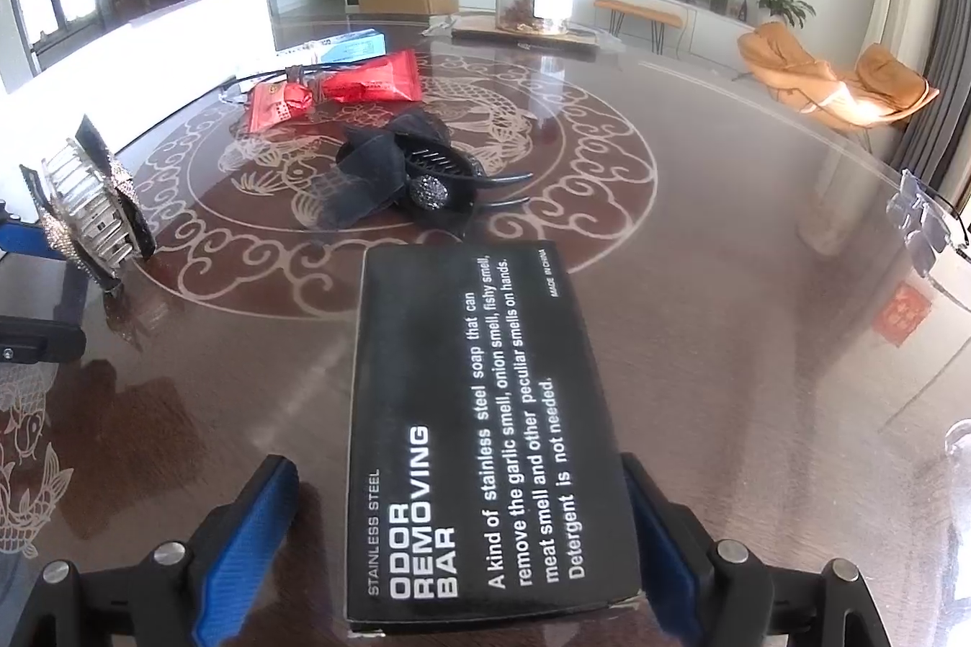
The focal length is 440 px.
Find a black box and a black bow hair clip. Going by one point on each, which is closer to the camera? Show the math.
Black box: at (480, 424), depth ≈ 9.3 cm
Black bow hair clip: at (408, 179), depth ≈ 18.4 cm
Comparison: 9.3 < 18.4
Answer: black box
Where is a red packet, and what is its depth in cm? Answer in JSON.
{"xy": [336, 88], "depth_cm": 26.4}
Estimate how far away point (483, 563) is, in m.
0.075
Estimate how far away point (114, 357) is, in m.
0.152
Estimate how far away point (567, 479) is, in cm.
8.5
